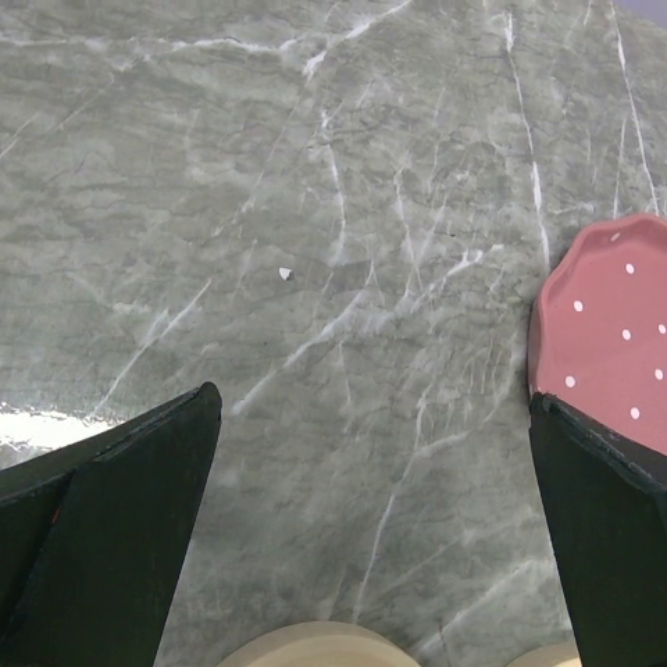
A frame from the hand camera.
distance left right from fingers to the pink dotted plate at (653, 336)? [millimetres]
156 to the right
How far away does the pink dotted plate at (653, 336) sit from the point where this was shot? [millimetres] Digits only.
315
